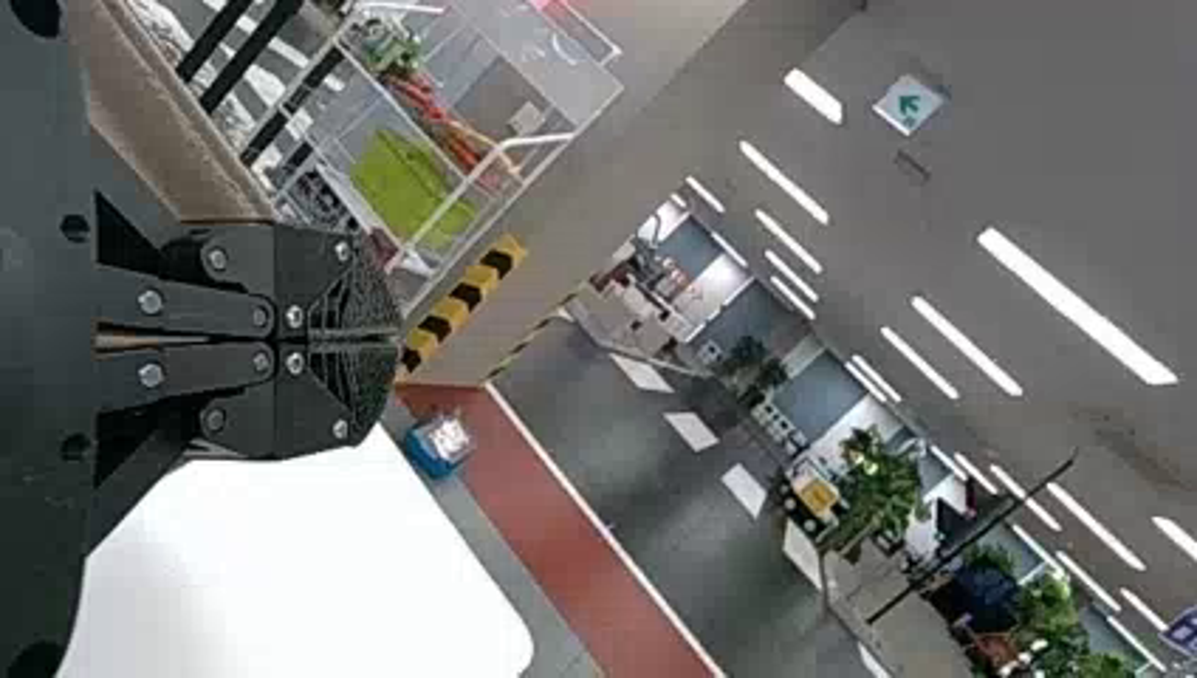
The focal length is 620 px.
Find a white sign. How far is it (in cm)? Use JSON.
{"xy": [913, 103], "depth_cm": 295.1}
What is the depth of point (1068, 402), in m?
4.996
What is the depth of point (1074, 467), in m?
6.246
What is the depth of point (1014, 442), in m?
7.469
